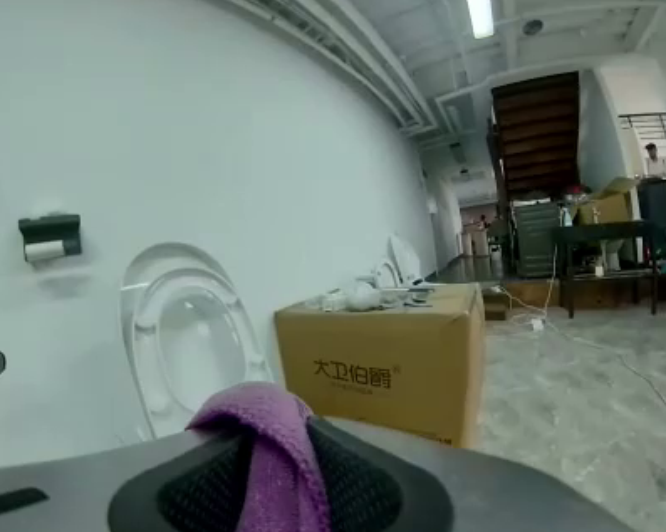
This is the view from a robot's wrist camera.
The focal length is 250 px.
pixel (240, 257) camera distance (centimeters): 104.7
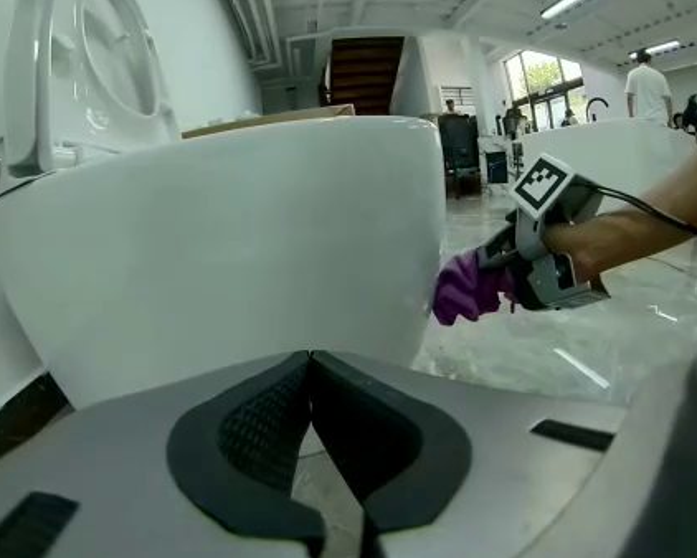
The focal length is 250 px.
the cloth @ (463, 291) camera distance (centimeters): 34.1
